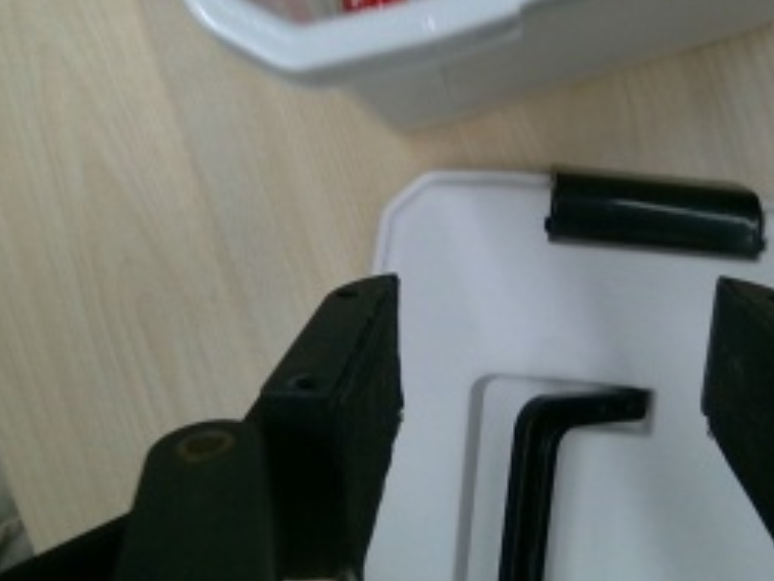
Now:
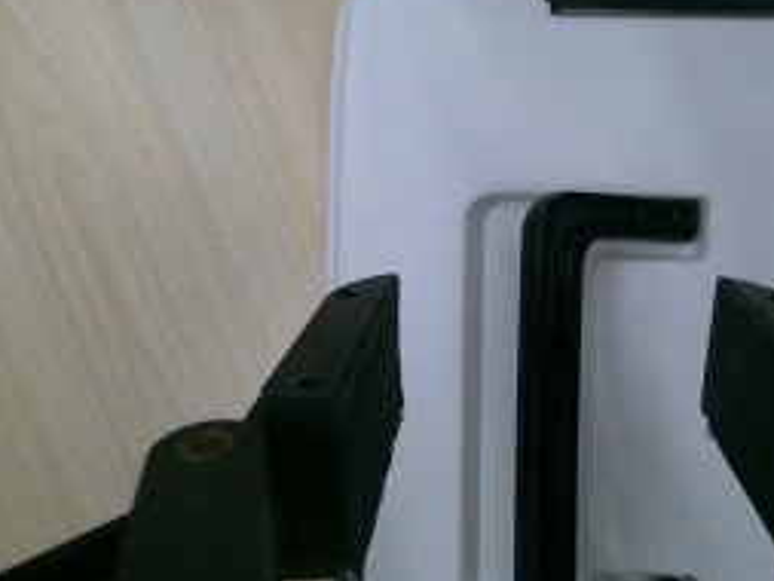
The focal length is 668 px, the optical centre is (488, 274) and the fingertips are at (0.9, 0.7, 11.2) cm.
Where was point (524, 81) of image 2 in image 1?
[523, 290]
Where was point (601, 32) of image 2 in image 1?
[586, 257]
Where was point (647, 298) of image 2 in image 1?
[605, 469]
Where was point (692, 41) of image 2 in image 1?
[654, 269]
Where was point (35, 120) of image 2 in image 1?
[125, 264]
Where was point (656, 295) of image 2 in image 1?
[613, 466]
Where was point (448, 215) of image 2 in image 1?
[457, 385]
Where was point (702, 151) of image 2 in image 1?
[654, 356]
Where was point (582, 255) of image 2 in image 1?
[558, 440]
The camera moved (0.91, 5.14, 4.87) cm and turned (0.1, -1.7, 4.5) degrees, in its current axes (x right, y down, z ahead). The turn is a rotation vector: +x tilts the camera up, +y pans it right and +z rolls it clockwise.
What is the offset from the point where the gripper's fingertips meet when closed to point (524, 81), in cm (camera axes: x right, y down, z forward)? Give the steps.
Same point in image 1: (523, 290)
Lens distortion: small
With the camera's turn undone = (523, 290) rotated by (-0.1, 1.7, -4.5) degrees = (544, 288)
Disparity in y = 288 - 81 = 207 px
Pixels from centre = 288 - 274 = 14 px
Depth = (focal length * move down - pixels from centre * move ahead) / disparity = (668 * 5.14 - 14 * 4.87) / 207 = (3433.52 - 68.18) / 207 = 3365.34 / 207 = 16.3 cm
Right of the camera = (x - centre x) * depth / focal length = (524 - 488) * 16.3 / 668 = 0.9 cm
Down from the camera = (y - centre y) * depth / focal length = (81 - 274) * 16.3 / 668 = -4.7 cm
Offset = (right, down, depth) - fingertips = (0.9, -4.7, 16.3) - (0.9, 0.7, 11.2) = (0.0, -5.4, 5.1) cm
If I closed now, would that point be between the fingertips? no
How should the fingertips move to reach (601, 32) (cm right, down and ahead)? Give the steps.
Same point in image 1: (586, 257)
Lens distortion: small
With the camera's turn undone = (586, 257) rotated by (-0.1, 1.7, -4.5) degrees = (605, 250)
Disparity in y = 250 - 32 = 218 px
Pixels from centre = 250 - 274 = -24 px
Depth = (focal length * move down - pixels from centre * move ahead) / disparity = (668 * 5.14 - (-24) * 4.87) / 218 = (3433.52 - (-116.88)) / 218 = 3550.4 / 218 = 16.3 cm
Right of the camera = (x - centre x) * depth / focal length = (601 - 488) * 16.3 / 668 = 2.8 cm
Down from the camera = (y - centre y) * depth / focal length = (32 - 274) * 16.3 / 668 = -5.9 cm
Offset = (right, down, depth) - fingertips = (2.8, -5.9, 16.3) - (0.9, 0.7, 11.2) = (1.9, -6.6, 5.1) cm
If I closed now, would that point be between the fingertips? no
